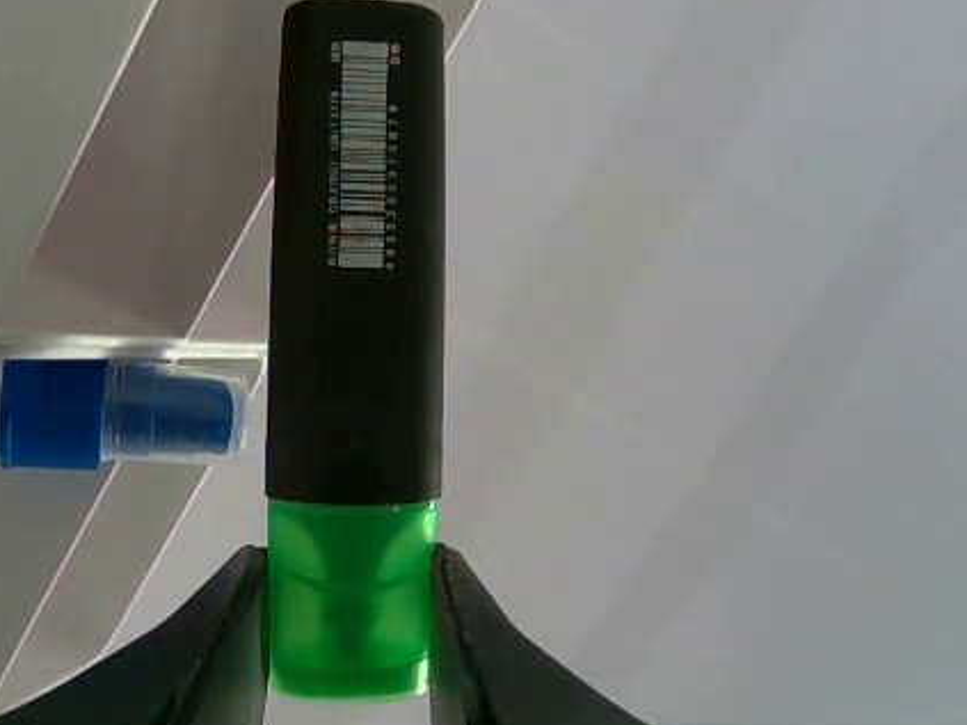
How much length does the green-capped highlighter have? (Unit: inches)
Measured along its longest side, the green-capped highlighter is about 4.1 in.
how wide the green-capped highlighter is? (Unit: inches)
The width across the green-capped highlighter works out to 1.0 in.
